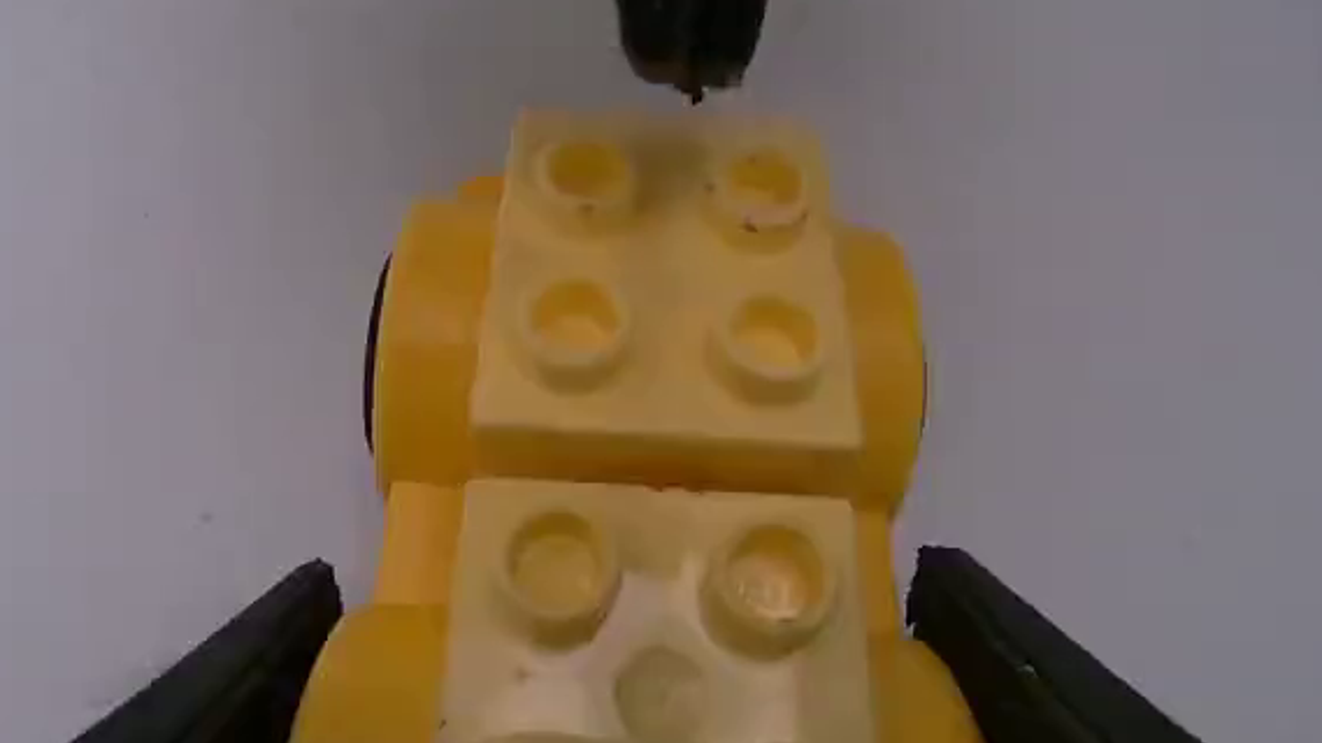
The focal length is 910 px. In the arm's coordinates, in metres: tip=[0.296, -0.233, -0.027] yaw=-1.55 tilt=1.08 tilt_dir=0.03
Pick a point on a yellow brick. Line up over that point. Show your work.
Yellow brick: at (656, 646)
Going straight down, the gripper lands at: (631, 607)
Offset right in the picture ≈ 0.002 m
Offset up in the picture ≈ -0.011 m
Picture right, in the arm's axes = (cos(yaw), sin(yaw)) = (cos(-1.55), sin(-1.55)) = (0.021, -1.000)
Picture up, in the arm's axes = (-sin(yaw), cos(yaw)) = (1.000, 0.021)
Move = offset right × picture right + offset up × picture up = 0.002 × (0.021, -1.000) + (-0.011) × (1.000, 0.021) = (-0.011, -0.002) m
Goal = tip + move = (0.296, -0.233) + (-0.011, -0.002) = (0.285, -0.235) m
Distance to move = √((-0.011)² + (-0.002)²) = 0.011 m
Lined up before moving (within 0.02 m)? 0.011 < 0.02, so yes
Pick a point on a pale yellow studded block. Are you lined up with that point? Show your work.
Pale yellow studded block: at (665, 321)
Going straight down, the gripper lands at: (631, 607)
Offset right in the picture ≈ 0.003 m
Offset up in the picture ≈ 0.015 m
Picture right, in the arm's axes = (cos(yaw), sin(yaw)) = (cos(-1.55), sin(-1.55)) = (0.021, -1.000)
Picture up, in the arm's axes = (-sin(yaw), cos(yaw)) = (1.000, 0.021)
Move = offset right × picture right + offset up × picture up = 0.003 × (0.021, -1.000) + 0.015 × (1.000, 0.021) = (0.015, -0.003) m
Goal = tip + move = (0.296, -0.233) + (0.015, -0.003) = (0.311, -0.236) m
Distance to move = √(0.015² + (-0.003)²) = 0.015 m
Lined up (within 0.02 m)? 0.015 < 0.02, so yes
